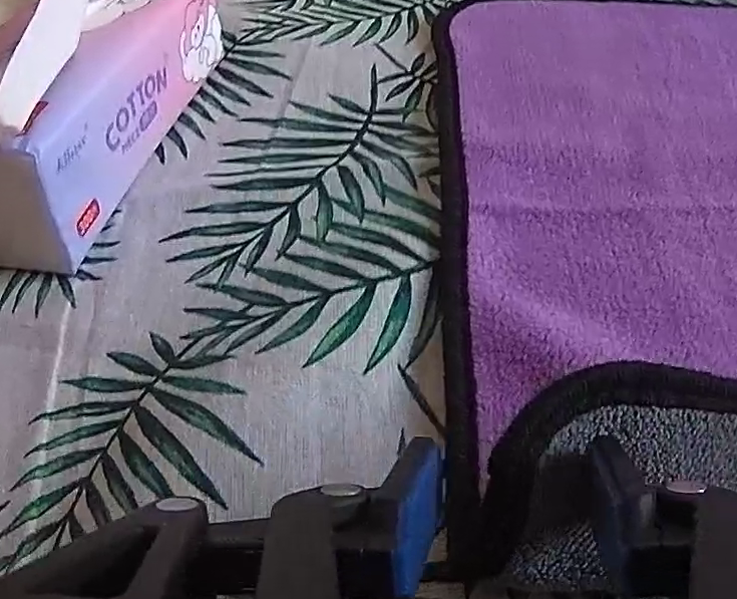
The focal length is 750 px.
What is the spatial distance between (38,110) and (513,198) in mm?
166

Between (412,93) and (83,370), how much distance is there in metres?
0.182

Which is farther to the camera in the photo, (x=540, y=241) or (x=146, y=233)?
(x=146, y=233)

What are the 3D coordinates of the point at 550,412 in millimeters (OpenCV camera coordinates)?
(37, 24, 151)

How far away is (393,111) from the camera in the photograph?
1.010ft

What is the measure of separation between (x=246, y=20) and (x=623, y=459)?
0.318 m

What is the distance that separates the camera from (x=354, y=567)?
93 millimetres

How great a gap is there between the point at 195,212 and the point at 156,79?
61 mm

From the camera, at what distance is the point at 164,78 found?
0.290 meters

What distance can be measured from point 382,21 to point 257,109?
9.7cm

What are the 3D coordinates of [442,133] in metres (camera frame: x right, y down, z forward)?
(0.028, -0.063, 0.281)

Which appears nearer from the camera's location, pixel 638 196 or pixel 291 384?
pixel 291 384

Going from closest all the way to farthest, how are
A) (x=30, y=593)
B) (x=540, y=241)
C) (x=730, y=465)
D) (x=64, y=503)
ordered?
(x=30, y=593), (x=730, y=465), (x=64, y=503), (x=540, y=241)

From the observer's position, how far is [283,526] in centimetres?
9.2

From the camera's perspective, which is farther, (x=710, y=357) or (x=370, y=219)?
(x=370, y=219)

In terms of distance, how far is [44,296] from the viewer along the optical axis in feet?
0.807

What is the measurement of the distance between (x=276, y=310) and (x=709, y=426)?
0.130 meters

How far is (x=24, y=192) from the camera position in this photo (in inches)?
8.91

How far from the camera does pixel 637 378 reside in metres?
0.155

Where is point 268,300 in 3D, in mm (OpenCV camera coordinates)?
(-31, 0, 232)

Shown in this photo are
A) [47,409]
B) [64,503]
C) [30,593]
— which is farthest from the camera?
[47,409]

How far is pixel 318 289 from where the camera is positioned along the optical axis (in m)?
0.233

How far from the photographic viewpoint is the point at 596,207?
0.811ft
